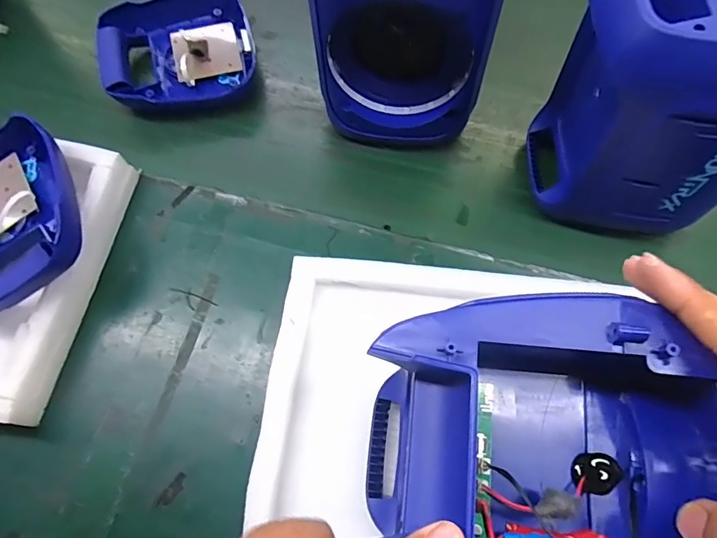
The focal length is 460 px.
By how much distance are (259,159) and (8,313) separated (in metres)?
0.306

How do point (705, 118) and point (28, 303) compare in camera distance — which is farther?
point (28, 303)

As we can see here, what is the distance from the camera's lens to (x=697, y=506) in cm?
19.7

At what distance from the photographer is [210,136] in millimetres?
583

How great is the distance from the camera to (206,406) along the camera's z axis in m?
0.429

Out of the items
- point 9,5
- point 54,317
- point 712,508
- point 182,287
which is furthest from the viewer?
point 9,5

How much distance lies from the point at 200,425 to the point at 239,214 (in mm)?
222

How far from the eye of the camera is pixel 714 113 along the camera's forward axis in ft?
1.097

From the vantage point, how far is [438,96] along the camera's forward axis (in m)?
0.501

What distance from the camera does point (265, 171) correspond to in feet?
1.853

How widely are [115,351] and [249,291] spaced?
0.142 meters

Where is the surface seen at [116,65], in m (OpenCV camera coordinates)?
(-0.294, -0.246, 0.573)

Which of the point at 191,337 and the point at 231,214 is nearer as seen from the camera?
the point at 191,337

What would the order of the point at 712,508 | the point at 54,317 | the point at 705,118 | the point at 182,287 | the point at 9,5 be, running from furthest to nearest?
the point at 9,5, the point at 182,287, the point at 54,317, the point at 705,118, the point at 712,508

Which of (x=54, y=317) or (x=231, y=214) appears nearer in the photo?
(x=54, y=317)

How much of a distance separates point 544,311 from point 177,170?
1.525ft

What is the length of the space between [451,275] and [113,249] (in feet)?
1.184

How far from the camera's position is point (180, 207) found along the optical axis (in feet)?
1.695

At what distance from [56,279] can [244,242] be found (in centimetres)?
17.6

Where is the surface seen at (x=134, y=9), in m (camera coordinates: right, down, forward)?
(-0.281, -0.325, 0.594)

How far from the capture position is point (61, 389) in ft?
1.490

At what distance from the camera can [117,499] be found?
402mm

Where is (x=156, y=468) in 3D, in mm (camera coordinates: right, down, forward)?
(-184, 182, 411)
